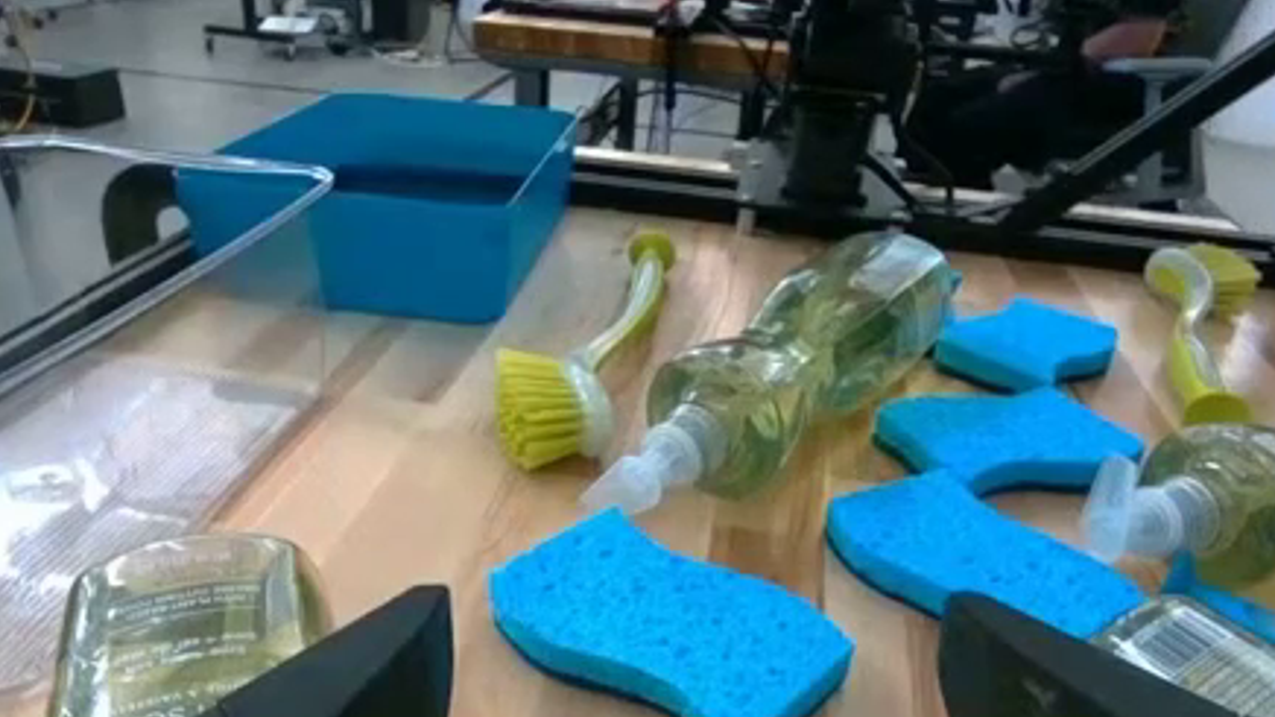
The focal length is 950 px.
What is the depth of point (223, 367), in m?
0.35
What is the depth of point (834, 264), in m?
0.45
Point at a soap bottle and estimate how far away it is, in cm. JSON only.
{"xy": [197, 610], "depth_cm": 21.8}
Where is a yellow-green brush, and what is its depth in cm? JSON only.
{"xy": [554, 399], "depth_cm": 39.8}
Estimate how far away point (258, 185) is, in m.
0.45
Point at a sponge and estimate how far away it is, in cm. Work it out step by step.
Pixel: (633, 618)
Edges: (533, 551), (805, 713)
Apparent size = √((805 − 533)² + (713 − 551)²) = 317 px
True size ≈ 10.6 cm
Distance from the camera = focal length × true size ÷ apparent size = 950 × 10.6 ÷ 317 = 31.8 cm
